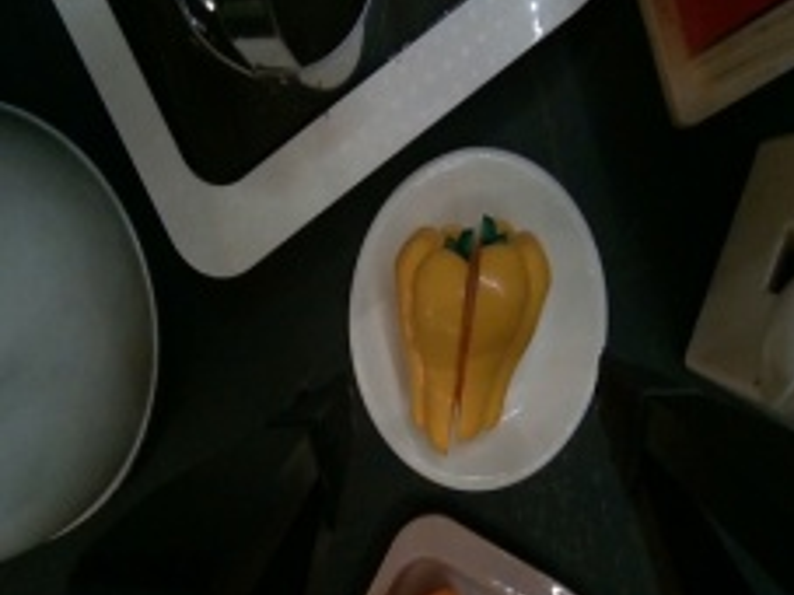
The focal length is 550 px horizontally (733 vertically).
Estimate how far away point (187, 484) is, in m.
0.090
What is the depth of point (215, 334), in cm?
21.5
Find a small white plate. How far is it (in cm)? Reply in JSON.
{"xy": [550, 390], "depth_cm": 22.2}
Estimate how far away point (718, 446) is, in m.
0.094
